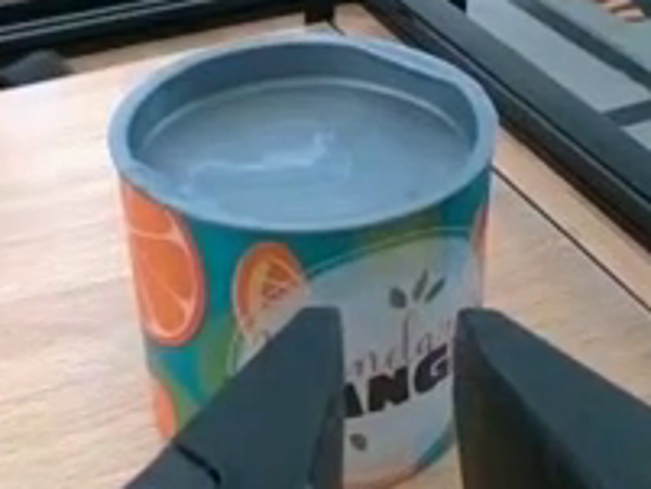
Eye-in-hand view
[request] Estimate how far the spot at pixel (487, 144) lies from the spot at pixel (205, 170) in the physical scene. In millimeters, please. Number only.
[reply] 45
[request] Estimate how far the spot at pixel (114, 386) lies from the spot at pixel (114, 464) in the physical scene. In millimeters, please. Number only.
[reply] 20
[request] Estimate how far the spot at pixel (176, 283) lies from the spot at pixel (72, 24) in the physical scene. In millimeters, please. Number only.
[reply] 531
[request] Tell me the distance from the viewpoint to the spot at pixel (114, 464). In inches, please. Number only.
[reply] 7.6
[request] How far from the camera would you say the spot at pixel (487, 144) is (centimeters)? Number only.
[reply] 16.7
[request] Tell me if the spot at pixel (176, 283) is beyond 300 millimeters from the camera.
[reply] No
